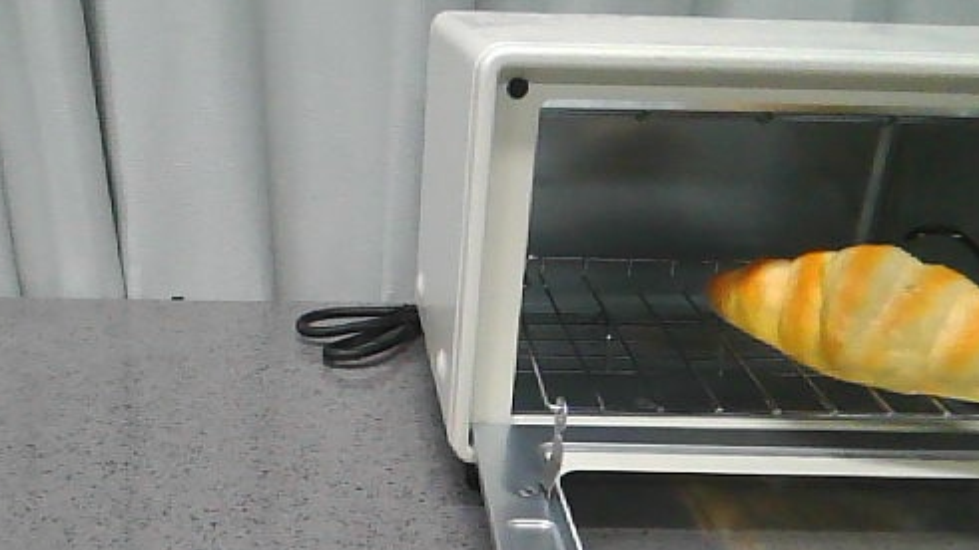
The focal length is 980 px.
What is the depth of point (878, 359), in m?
0.396
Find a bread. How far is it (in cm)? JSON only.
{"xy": [876, 317], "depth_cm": 39.8}
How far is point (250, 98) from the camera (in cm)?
65.2
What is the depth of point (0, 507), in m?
0.452
